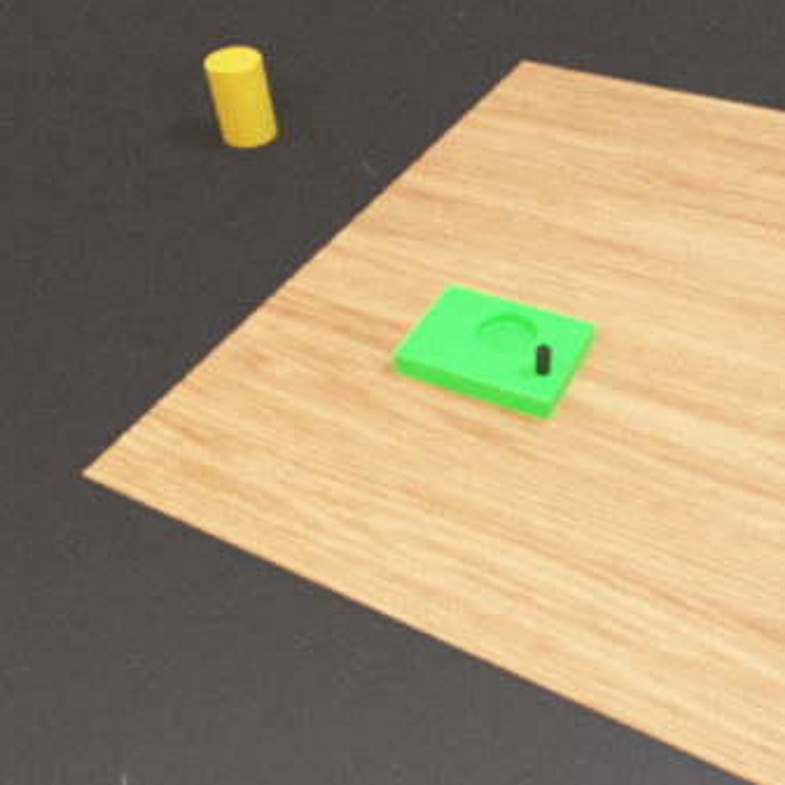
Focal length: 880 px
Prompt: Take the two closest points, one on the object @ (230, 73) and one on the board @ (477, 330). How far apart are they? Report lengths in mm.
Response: approximately 173 millimetres

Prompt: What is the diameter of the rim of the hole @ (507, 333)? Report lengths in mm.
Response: approximately 24 millimetres

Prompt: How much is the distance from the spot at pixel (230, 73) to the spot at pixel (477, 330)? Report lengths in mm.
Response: approximately 209 millimetres

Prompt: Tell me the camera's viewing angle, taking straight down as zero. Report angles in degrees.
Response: approximately 46°

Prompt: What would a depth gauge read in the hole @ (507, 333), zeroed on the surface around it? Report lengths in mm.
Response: approximately 4 millimetres

